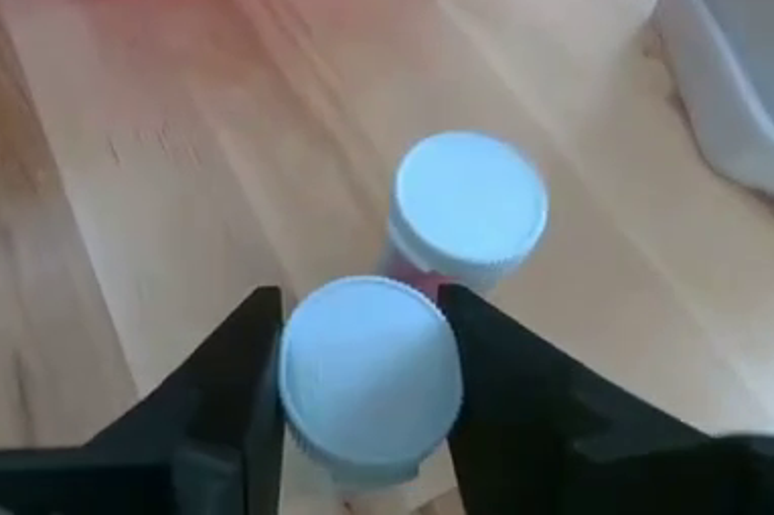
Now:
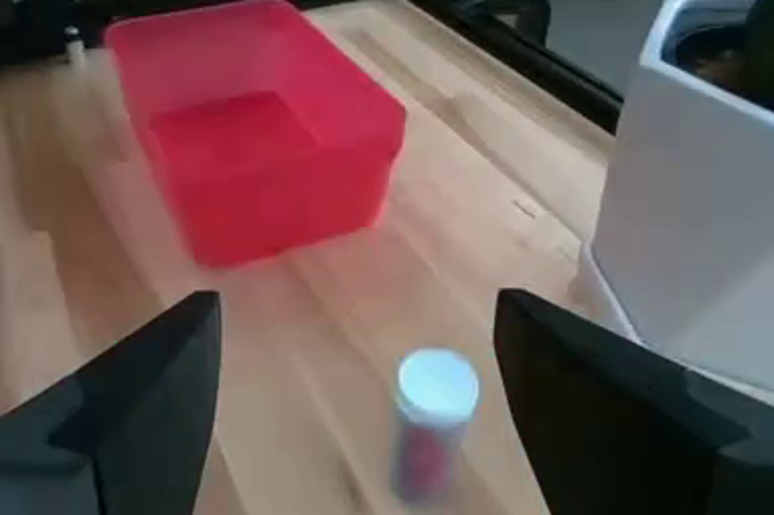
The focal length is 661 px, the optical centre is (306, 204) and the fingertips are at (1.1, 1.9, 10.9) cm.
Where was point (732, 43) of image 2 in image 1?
out of view
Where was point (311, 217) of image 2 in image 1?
out of view
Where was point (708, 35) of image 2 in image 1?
out of view
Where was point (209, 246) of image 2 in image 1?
out of view
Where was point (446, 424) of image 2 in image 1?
[478, 275]
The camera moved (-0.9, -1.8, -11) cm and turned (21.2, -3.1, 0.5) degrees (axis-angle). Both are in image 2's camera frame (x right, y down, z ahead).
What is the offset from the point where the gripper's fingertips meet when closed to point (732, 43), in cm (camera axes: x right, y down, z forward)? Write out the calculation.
Same point in image 1: out of view, so can't triangulate
Depth by eye ≈ 26.4 cm
Right of the camera ≈ 17.2 cm
Down from the camera ≈ -6.5 cm
Offset = (right, down, depth) - fingertips = (17.2, -6.5, 26.4) - (1.1, 1.9, 10.9) = (16.1, -8.4, 15.5) cm
Is that point where the fingertips would close? no
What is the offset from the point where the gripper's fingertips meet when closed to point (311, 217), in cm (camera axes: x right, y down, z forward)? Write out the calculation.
Same point in image 1: out of view, so can't triangulate
Depth by eye ≈ 34.1 cm
Right of the camera = (x - centre x) * depth / focal length = (311 - 306) * 34.1 / 661 = 0.3 cm
Down from the camera = (y - centre y) * depth / focal length = (217 - 204) * 34.1 / 661 = 0.7 cm
Offset = (right, down, depth) - fingertips = (0.3, 0.7, 34.1) - (1.1, 1.9, 10.9) = (-0.8, -1.2, 23.2) cm
Is that point where the fingertips would close? no
